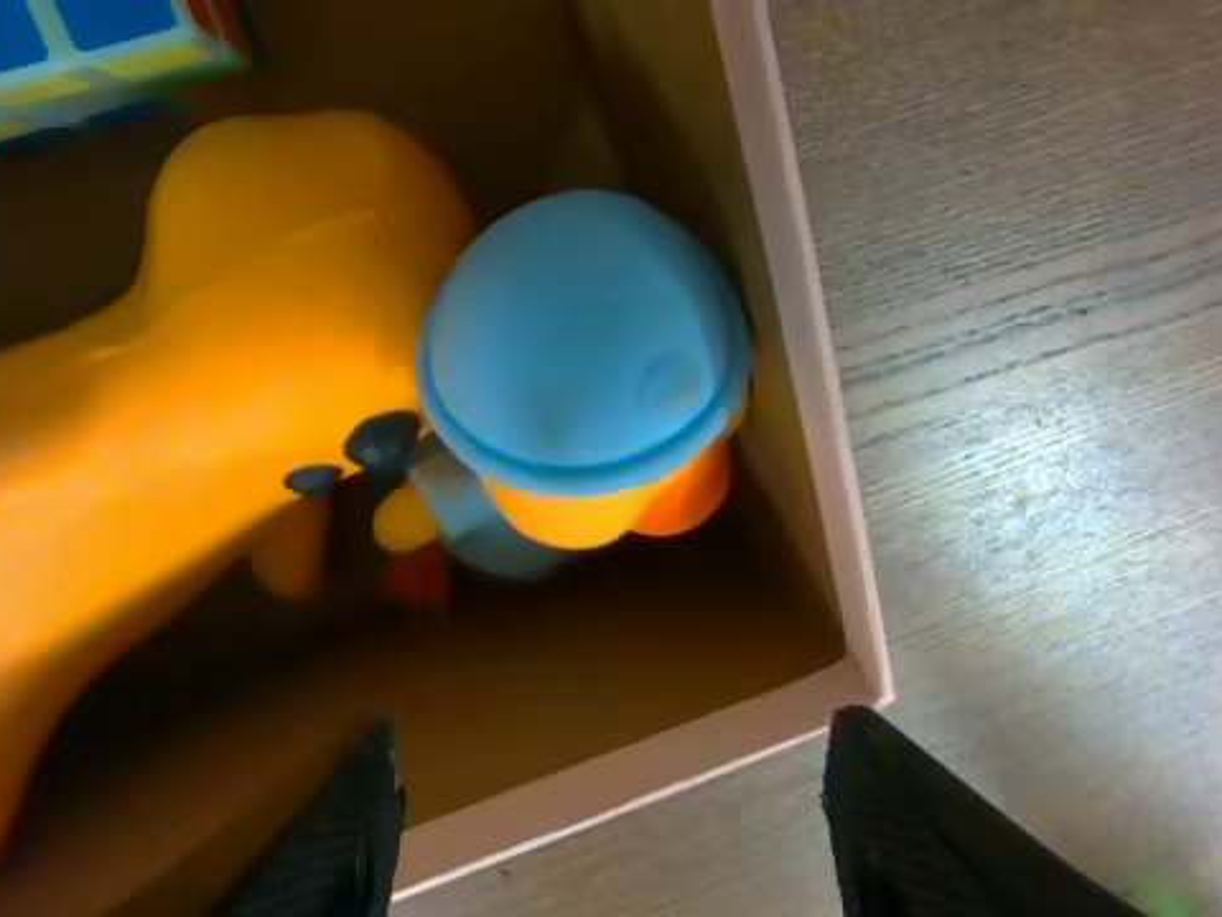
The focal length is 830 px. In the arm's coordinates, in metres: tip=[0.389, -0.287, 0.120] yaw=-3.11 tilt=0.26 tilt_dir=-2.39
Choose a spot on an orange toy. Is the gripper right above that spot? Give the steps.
Orange toy: at (34, 508)
Where the gripper would land: (523, 456)
Error right in the image: about -0.085 m
Error up in the image: about 0.013 m, after correcting for the viewing angle (in raw pixels, the point is below the landing spot)
Image right, in the arm's axes = (cos(yaw), sin(yaw)) = (cos(-3.11), sin(-3.11)) = (-1.000, -0.032)
Image up, in the arm's axes = (-sin(yaw), cos(yaw)) = (0.032, -1.000)
Move = error right * image right + error up * image up = -0.085 * (-1.000, -0.032) + 0.013 * (0.032, -1.000) = (0.085, -0.010) m
New position = tip + move = (0.389, -0.287) + (0.085, -0.010) = (0.474, -0.297) m
Length of the move = sqrt(0.085^2 + (-0.010)^2) = 0.086 m
Lined up (within 0.02 m)? 0.086 >= 0.02, so no
